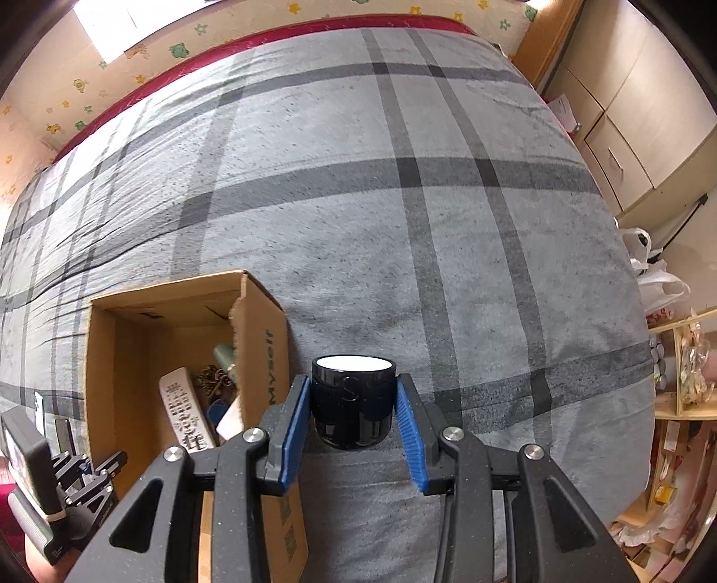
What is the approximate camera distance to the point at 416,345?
281 millimetres

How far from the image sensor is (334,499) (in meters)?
0.244

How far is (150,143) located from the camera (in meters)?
0.404

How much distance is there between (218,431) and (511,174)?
1.645 ft

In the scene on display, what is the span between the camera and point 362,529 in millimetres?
230

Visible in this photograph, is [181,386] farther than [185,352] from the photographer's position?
No

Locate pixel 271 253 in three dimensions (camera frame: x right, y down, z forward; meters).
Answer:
(-0.099, -0.069, 0.317)

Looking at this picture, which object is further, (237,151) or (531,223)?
(237,151)

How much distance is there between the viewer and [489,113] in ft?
1.154

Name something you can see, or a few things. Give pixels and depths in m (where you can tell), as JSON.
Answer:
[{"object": "white lid", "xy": [354, 364]}, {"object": "grey plaid cover", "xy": [403, 202], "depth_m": 0.321}]

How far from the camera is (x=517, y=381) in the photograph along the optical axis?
25.6 centimetres

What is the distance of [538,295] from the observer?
0.277m

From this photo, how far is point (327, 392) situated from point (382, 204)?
27.2cm

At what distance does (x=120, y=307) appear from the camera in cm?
22.3

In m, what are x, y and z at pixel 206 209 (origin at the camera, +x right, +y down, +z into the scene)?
(-0.216, -0.148, 0.342)

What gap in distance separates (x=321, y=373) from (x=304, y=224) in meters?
0.256

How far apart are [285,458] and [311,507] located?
0.814 ft
